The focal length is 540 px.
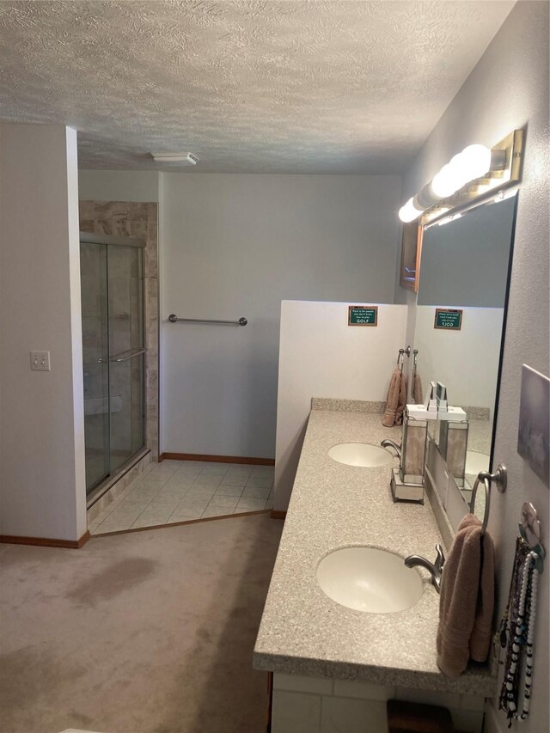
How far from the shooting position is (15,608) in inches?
99.1

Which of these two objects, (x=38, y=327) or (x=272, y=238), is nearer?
(x=38, y=327)

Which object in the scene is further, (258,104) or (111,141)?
(111,141)

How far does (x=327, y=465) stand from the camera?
7.57ft

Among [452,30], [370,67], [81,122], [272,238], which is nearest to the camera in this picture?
[452,30]

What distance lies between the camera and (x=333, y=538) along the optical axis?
1.67 meters

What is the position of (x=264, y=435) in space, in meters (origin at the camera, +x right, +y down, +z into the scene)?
(-0.09, 0.56, 4.39)

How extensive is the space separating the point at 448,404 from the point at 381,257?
2.45 m

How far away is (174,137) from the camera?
2.95m

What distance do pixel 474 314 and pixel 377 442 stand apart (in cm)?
126

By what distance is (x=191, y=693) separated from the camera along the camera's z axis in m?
2.03

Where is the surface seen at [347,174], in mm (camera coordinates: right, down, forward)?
(527, -1390, 3939)

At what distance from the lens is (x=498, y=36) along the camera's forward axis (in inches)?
58.9

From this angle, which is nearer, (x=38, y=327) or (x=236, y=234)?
(x=38, y=327)

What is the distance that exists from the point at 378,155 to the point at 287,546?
2457 millimetres

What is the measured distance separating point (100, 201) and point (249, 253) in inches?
46.9

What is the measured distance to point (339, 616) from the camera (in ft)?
4.30

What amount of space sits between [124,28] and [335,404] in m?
2.29

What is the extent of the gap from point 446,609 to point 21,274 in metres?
2.57

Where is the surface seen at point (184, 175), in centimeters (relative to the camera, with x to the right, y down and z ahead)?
(-69, -145, 412)

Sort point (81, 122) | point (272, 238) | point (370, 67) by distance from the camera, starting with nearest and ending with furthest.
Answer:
point (370, 67) < point (81, 122) < point (272, 238)

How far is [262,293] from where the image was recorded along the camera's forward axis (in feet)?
13.8

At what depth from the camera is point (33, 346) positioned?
2896mm
